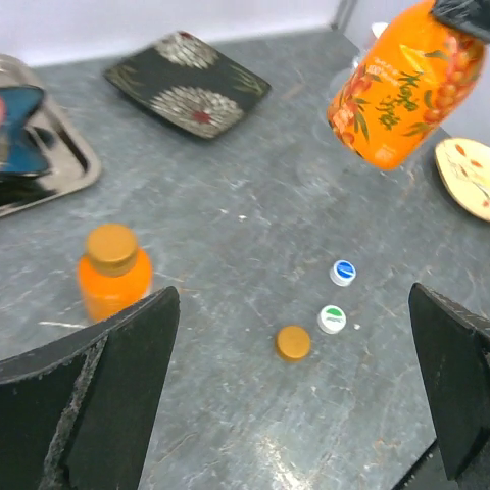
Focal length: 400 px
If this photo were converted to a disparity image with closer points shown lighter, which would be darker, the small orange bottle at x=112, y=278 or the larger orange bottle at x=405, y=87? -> the small orange bottle
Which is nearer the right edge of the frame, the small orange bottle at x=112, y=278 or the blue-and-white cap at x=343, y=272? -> the blue-and-white cap
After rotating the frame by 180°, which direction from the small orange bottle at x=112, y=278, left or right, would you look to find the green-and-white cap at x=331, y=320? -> left
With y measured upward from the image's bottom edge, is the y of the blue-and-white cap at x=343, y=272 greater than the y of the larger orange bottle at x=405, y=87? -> no
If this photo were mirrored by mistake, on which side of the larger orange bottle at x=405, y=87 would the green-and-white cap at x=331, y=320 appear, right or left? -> right
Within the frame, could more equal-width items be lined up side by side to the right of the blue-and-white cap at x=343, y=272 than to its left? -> no
